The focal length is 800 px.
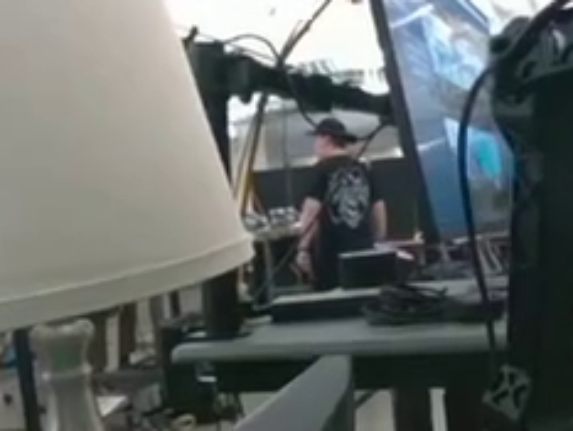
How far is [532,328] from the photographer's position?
1.689 ft

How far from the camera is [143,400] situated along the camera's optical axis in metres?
4.501

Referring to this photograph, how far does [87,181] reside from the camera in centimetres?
44.4

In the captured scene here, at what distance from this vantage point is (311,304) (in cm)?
116.4

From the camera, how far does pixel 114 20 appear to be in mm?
470

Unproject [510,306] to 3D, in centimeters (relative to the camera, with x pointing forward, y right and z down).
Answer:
(53.2, 15.5, 6.3)

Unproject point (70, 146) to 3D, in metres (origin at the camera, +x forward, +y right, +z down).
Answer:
(0.443, -0.112, -0.036)

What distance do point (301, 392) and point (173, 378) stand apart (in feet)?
3.318

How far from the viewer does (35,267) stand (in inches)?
16.91

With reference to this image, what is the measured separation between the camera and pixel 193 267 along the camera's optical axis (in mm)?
468

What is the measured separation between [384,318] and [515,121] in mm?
573

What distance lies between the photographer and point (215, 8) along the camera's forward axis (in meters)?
4.150

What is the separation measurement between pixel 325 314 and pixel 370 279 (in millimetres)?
176

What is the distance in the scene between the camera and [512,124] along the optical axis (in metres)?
0.503

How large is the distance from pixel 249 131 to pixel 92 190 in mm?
705

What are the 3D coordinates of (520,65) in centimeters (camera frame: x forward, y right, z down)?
(48.4, 14.6, -9.3)
